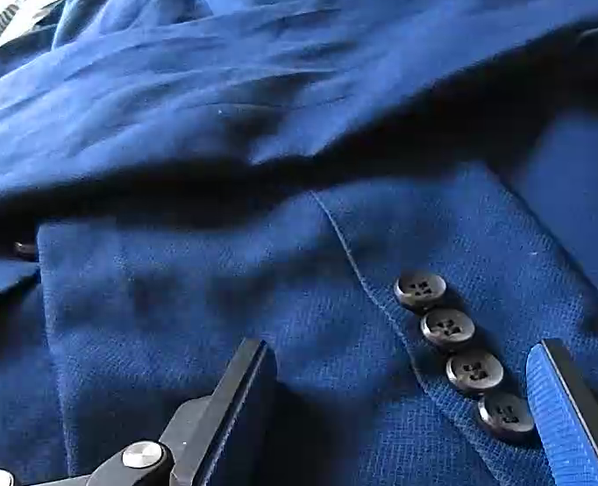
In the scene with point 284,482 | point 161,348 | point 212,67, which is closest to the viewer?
point 284,482

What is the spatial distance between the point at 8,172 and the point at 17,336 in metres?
0.072

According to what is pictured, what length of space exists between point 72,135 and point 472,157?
14.7 centimetres

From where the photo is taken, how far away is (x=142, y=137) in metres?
0.180

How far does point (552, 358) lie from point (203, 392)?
0.077 metres

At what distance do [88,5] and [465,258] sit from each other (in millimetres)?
302

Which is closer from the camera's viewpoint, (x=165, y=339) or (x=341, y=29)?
(x=165, y=339)

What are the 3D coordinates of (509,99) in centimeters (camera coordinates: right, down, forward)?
(7.1, -4.9, 17.0)

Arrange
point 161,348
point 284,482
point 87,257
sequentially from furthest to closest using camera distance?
point 87,257 > point 161,348 > point 284,482

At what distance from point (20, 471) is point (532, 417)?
120 millimetres

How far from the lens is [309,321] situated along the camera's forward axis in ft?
0.441

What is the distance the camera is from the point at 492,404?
0.105m

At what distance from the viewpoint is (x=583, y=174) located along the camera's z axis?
14.9 cm

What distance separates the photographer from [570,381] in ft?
0.290

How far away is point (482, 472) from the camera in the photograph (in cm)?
9.7

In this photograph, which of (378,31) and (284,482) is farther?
(378,31)

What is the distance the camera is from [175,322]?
13.7cm

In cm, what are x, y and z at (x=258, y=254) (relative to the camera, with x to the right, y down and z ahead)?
(-1.1, 0.3, 15.1)

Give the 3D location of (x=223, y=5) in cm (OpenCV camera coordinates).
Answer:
(-4.8, -13.5, 29.0)

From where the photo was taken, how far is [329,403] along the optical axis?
11.7cm

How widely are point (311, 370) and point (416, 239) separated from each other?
4.9 cm

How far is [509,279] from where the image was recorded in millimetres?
132

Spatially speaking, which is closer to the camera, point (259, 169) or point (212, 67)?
point (259, 169)
